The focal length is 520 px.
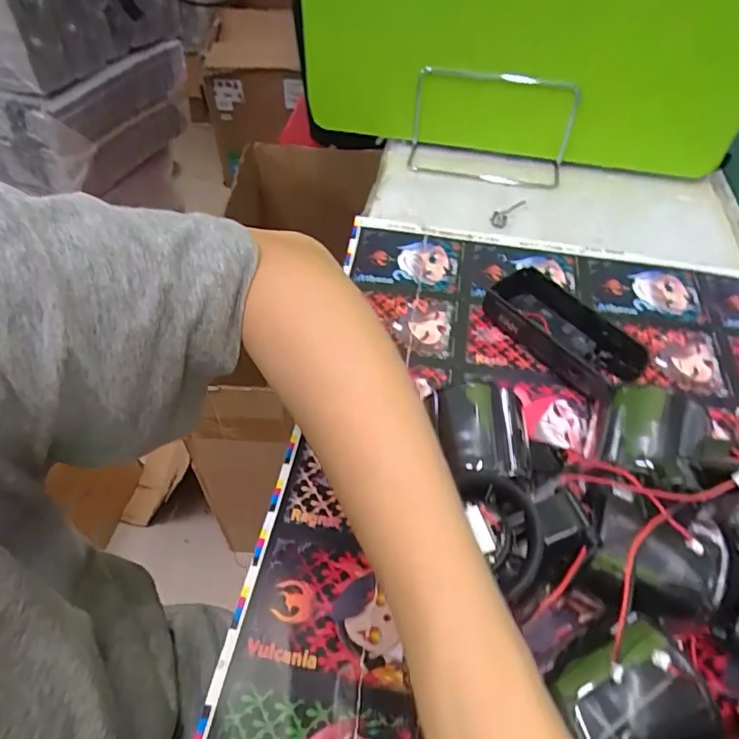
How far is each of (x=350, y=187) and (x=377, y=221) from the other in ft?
2.295

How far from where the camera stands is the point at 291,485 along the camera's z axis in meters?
0.291

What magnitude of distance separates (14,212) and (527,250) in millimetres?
351

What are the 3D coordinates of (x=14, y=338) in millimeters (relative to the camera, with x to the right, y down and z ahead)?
(-122, -11, 177)

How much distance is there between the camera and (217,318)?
219 mm

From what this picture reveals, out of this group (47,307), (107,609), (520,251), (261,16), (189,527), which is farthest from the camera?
(261,16)

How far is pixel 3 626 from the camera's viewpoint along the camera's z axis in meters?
0.199

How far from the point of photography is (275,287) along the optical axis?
226 mm

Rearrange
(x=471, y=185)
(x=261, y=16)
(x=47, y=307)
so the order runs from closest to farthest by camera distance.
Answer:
1. (x=47, y=307)
2. (x=471, y=185)
3. (x=261, y=16)

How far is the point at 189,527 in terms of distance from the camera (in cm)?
101.5

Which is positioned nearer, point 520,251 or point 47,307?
point 47,307

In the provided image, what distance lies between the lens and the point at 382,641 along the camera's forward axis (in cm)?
24.1

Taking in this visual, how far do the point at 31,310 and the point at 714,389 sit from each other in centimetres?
38.0

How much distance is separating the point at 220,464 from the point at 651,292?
614 millimetres

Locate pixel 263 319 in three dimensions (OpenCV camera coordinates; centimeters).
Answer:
(-4.6, -2.2, 22.2)

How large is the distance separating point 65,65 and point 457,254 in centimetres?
98.2

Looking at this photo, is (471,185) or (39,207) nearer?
(39,207)

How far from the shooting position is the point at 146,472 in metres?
1.055

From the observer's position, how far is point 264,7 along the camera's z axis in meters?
1.754

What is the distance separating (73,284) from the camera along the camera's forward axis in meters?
0.183

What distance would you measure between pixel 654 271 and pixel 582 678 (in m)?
0.318

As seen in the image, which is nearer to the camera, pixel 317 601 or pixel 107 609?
pixel 317 601

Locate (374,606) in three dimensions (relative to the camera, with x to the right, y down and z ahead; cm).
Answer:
(0.3, 11.5, 25.0)
